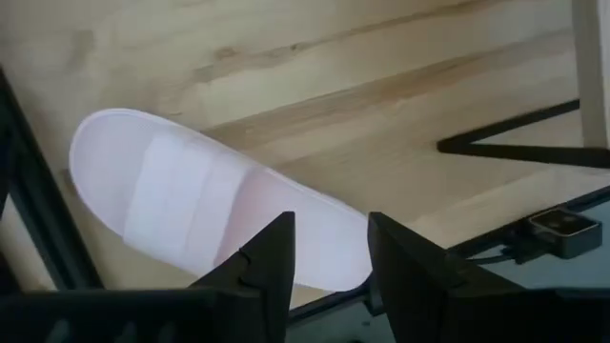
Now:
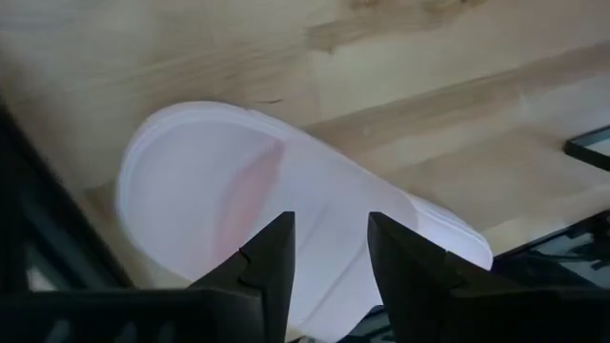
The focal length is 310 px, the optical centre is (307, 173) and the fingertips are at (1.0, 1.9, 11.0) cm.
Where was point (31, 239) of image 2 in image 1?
[26, 205]
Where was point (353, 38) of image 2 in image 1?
[221, 75]
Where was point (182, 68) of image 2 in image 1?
[121, 95]
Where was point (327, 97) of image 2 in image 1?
[212, 110]
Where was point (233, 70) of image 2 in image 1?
[149, 96]
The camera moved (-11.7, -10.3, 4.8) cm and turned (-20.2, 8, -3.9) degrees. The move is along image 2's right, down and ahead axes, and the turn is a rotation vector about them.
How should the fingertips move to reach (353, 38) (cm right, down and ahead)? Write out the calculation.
Same point in image 1: (221, 75)
Lens distortion: small
Without the rotation = (221, 75) rotated by (20.2, -8, 3.9) degrees = (160, -88)
Parallax in x = 160 − 353 = -193 px
Pixels from centre = 160 − 307 = -147 px
Depth = (focal length × move right − pixels from centre × move ahead) / parallax = (310 × (-11.7) − (-147) × 4.8) / (-193) = (-3627 − (-705.6)) / (-193) = -2921.4 / (-193) = 15.1 cm
Right of the camera = (x − centre x) × depth / focal length = (353 − 307) × 15.1 / 310 = 2.2 cm
Down from the camera = (y − centre y) × depth / focal length = (38 − 173) × 15.1 / 310 = -6.6 cm
Offset = (right, down, depth) − fingertips = (2.2, -6.6, 15.1) − (1.0, 1.9, 11.0) = (1.2, -8.5, 4.1) cm
Between the fingers? no
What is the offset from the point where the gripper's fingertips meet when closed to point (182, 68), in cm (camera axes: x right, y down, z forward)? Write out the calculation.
Same point in image 1: (121, 95)
Lens distortion: small
Without the rotation = (121, 95) rotated by (20.2, -8, 3.9) degrees = (22, -77)
Parallax in x = 22 − 182 = -160 px
Pixels from centre = 22 − 307 = -285 px
Depth = (focal length × move right − pixels from centre × move ahead) / parallax = (310 × (-11.7) − (-285) × 4.8) / (-160) = (-3627 − (-1368)) / (-160) = -2259 / (-160) = 14.1 cm
Right of the camera = (x − centre x) × depth / focal length = (182 − 307) × 14.1 / 310 = -5.7 cm
Down from the camera = (y − centre y) × depth / focal length = (68 − 173) × 14.1 / 310 = -4.8 cm
Offset = (right, down, depth) − fingertips = (-5.7, -4.8, 14.1) − (1.0, 1.9, 11.0) = (-6.7, -6.7, 3.1) cm
Between the fingers? no
